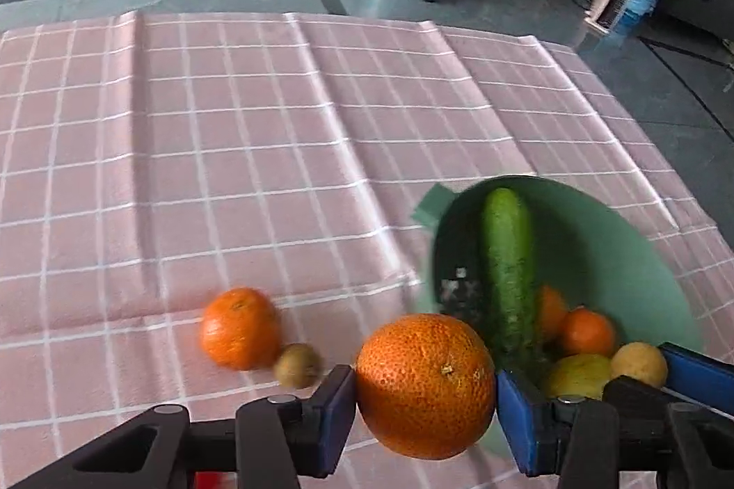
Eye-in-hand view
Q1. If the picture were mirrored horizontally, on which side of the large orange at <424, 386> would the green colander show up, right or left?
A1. Left.

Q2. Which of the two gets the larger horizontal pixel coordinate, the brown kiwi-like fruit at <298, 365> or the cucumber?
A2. The cucumber.

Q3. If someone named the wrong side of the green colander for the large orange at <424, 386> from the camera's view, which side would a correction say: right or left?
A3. Left.

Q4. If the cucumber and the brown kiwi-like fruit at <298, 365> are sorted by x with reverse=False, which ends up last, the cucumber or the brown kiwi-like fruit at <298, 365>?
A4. The cucumber.

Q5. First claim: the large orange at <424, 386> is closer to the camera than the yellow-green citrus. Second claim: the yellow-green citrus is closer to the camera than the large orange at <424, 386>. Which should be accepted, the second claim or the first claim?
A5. The first claim.

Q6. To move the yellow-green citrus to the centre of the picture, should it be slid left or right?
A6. Left.

